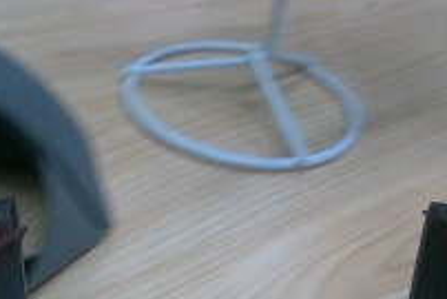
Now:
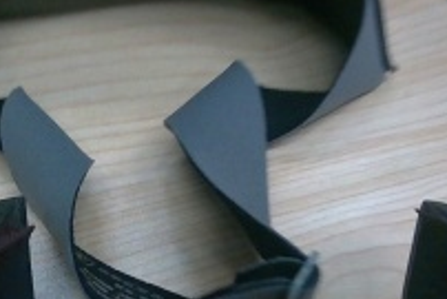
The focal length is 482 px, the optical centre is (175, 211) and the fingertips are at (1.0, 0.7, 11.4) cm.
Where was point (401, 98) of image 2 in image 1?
[122, 247]
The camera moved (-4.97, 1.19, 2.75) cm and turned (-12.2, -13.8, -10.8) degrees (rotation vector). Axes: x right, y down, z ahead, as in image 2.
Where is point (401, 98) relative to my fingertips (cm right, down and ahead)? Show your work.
In image 1: (122, 247)
Lens distortion: small
Without the rotation = (122, 247) rotated by (12.2, 13.8, 10.8) degrees = (242, 144)
Disparity in x = 242 - 401 = -159 px
Pixels from centre = 242 - 175 = 67 px
Depth = (focal length · move right - pixels from centre · move ahead) / disparity = (482 · (-4.97) - 67 · 2.75) / (-159) = (-2395.54 - 184.25) / (-159) = -2579.79 / (-159) = 16.2 cm
Right of the camera = (x - centre x) · depth / focal length = (401 - 175) · 16.2 / 482 = 7.6 cm
Down from the camera = (y - centre y) · depth / focal length = (98 - 211) · 16.2 / 482 = -3.8 cm
Offset = (right, down, depth) - fingertips = (7.6, -3.8, 16.2) - (1.0, 0.7, 11.4) = (6.6, -4.5, 4.8) cm
Between the fingers? no
